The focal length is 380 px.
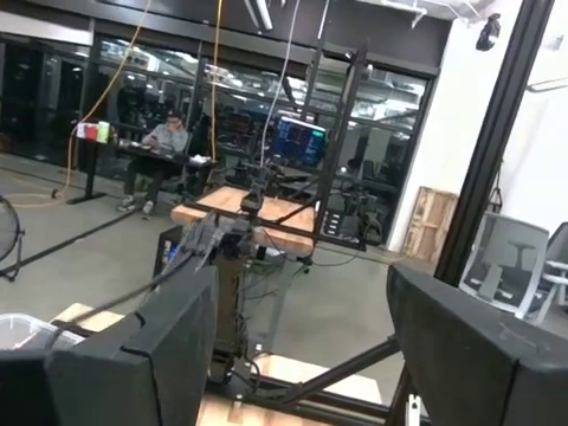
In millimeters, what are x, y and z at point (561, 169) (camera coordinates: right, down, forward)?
(2923, -455, 4089)

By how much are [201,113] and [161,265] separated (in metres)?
2.76

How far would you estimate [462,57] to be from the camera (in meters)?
4.77

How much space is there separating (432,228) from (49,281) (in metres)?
4.49

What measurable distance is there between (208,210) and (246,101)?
305.6 centimetres

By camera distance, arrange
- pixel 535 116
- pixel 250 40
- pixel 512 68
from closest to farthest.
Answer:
1. pixel 512 68
2. pixel 535 116
3. pixel 250 40

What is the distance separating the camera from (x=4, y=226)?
100.75 inches

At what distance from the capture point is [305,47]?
4.80 meters

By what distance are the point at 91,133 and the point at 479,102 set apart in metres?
4.71

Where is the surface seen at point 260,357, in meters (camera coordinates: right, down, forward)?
(-0.055, 0.345, 0.906)

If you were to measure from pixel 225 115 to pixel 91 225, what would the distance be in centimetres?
212.4

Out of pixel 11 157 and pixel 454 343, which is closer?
pixel 454 343

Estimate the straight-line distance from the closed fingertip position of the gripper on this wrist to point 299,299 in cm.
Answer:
333.2

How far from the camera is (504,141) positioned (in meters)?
0.63

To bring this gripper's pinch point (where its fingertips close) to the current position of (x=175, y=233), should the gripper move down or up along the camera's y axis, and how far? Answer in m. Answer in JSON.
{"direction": "down", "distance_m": 0.128}

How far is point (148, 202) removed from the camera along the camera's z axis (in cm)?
465.4

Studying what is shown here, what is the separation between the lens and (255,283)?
9.843 feet

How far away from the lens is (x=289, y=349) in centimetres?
256.2

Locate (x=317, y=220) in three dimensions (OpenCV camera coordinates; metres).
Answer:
(0.195, 0.045, 2.253)

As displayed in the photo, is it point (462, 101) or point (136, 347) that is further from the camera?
point (462, 101)

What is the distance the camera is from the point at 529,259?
2.81 metres

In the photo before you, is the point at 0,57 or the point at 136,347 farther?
the point at 0,57

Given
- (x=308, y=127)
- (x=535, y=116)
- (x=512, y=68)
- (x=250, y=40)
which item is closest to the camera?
(x=512, y=68)

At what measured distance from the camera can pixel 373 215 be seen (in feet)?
6.87

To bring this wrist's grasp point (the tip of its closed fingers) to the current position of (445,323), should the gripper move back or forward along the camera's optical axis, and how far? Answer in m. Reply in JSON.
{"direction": "back", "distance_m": 0.031}

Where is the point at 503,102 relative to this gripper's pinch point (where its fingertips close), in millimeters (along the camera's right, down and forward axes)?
(343, -197, 510)

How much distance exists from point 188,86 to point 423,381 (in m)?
5.24
